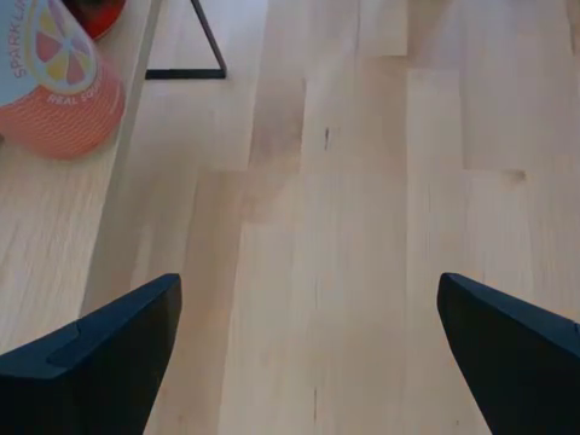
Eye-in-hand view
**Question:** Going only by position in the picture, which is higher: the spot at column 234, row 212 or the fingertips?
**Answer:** the spot at column 234, row 212

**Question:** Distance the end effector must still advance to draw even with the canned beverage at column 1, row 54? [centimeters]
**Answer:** approximately 5.9 cm

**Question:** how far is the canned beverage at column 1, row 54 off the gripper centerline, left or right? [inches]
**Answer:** 4.3 in to the left

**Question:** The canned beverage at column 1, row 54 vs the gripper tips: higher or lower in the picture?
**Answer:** higher

